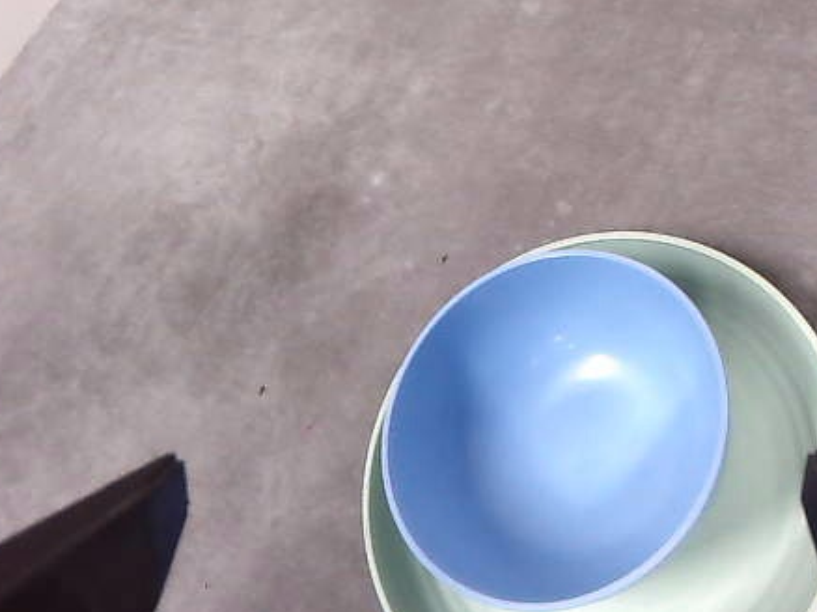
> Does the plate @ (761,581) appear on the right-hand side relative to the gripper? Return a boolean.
True
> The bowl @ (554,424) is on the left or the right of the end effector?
Right, judging by the image.
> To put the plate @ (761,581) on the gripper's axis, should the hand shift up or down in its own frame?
It's down.
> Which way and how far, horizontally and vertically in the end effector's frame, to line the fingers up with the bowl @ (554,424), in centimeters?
Move 3 cm right and 12 cm down.
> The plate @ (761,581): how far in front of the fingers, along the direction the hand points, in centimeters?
About 14 cm, forward only.
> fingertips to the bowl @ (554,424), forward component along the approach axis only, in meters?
Still 0.21 m.
